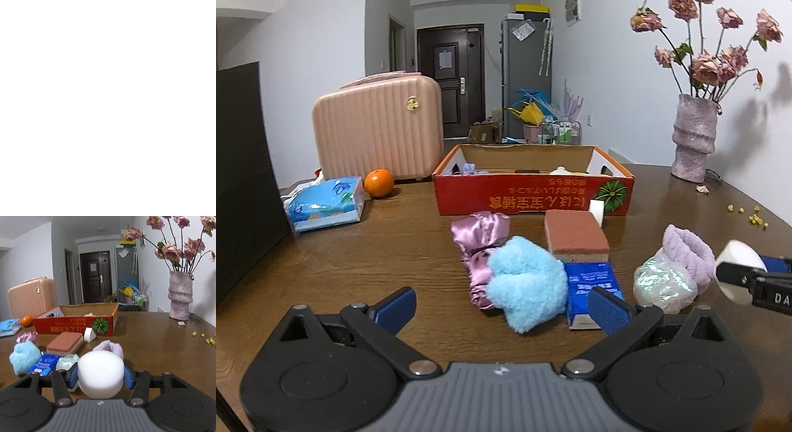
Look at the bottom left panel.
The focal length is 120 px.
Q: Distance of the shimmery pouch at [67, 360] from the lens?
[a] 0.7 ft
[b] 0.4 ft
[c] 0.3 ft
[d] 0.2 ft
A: a
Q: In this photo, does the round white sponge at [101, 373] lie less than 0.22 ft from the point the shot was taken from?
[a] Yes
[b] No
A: b
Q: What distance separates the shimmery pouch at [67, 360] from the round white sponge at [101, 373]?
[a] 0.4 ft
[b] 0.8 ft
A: a
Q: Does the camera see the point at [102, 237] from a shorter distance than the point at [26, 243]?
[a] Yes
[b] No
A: b
